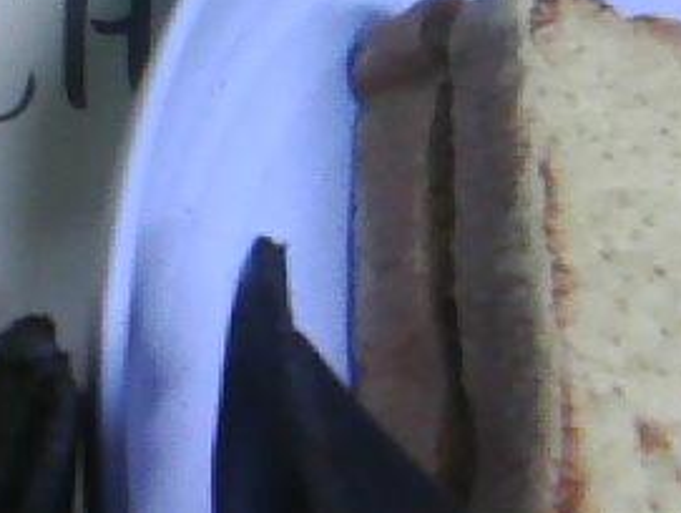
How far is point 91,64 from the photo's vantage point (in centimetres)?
18.8

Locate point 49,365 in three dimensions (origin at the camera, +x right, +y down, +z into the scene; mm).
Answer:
(-26, 10, 110)

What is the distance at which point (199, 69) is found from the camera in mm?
161

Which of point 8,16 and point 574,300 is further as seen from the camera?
point 8,16

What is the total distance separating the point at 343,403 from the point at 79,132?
0.304 ft

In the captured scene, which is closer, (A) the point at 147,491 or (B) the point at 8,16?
(A) the point at 147,491

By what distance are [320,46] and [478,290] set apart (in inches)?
1.94

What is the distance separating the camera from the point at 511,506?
15.0cm

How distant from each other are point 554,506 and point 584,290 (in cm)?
2.7

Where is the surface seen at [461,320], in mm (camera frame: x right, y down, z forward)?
(15, 8, 165)

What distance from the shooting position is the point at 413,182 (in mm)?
176

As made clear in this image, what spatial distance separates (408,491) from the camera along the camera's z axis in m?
0.093

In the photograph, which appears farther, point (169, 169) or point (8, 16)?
point (8, 16)

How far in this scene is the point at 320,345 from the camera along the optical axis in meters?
0.184

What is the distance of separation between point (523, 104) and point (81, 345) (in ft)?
0.225

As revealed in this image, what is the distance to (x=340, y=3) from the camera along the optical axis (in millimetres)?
191

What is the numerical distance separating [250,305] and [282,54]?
71 mm

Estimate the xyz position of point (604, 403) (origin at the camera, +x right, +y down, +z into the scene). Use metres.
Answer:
(0.030, 0.017, 0.153)

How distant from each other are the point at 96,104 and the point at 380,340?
0.056 meters

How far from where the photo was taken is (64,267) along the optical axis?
175 millimetres

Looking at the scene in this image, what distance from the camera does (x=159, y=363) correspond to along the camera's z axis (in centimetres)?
15.8
